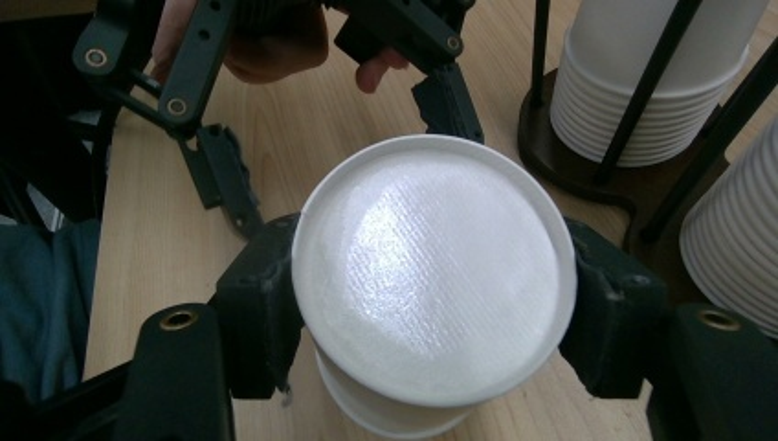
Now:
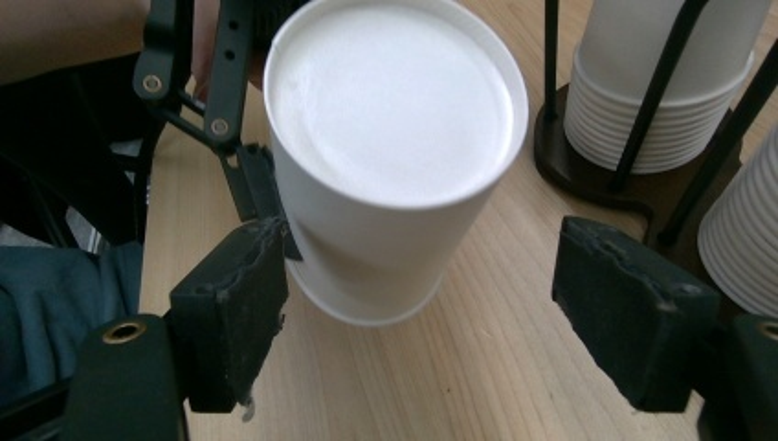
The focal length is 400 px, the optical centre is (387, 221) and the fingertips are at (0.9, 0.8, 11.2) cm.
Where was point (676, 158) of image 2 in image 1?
[663, 152]
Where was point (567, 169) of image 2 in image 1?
[551, 159]
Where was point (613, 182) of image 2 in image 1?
[598, 175]
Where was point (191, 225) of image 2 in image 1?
[153, 204]
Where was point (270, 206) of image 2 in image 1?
[238, 192]
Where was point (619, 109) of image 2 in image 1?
[608, 98]
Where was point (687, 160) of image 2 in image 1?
[674, 154]
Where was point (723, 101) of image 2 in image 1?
[715, 95]
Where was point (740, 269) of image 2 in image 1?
[722, 271]
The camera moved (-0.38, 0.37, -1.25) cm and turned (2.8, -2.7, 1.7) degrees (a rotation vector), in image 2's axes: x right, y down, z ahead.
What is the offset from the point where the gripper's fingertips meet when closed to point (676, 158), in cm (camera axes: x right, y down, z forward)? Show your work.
In image 1: (663, 152)
Lens distortion: small
Corrected for the turn = (663, 152) rotated by (-2.8, 2.7, -1.7) degrees = (687, 161)
Parallax in x = 687 - 676 = 11 px
Pixels from centre = 687 - 387 = 300 px
Depth = (focal length · move right - pixels from centre · move ahead) / parallax = (400 · (-0.38) - 300 · (-1.25)) / 11 = (-152 - (-375)) / 11 = 223 / 11 = 20.3 cm
Right of the camera ≈ 14.9 cm
Down from the camera ≈ -3.2 cm
Offset = (right, down, depth) - fingertips = (14.9, -3.2, 20.3) - (0.9, 0.8, 11.2) = (14.0, -4.0, 9.1) cm
Would closing now pinch that exact spot? no
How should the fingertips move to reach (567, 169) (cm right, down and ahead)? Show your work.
In image 1: (551, 159)
Lens distortion: small
Corrected for the turn = (551, 159) rotated by (-2.8, 2.7, -1.7) degrees = (571, 173)
Parallax in x = 571 - 567 = 4 px, too small to triangulate
Depth by eye ≈ 23.1 cm
Right of the camera = (x - centre x) · depth / focal length = (567 - 387) · 23.1 / 400 = 10.4 cm
Down from the camera = (y - centre y) · depth / focal length = (169 - 221) · 23.1 / 400 = -3.0 cm
Offset = (right, down, depth) - fingertips = (10.4, -3.0, 23.1) - (0.9, 0.8, 11.2) = (9.5, -3.8, 11.9) cm
Would closing now pinch that exact spot? no
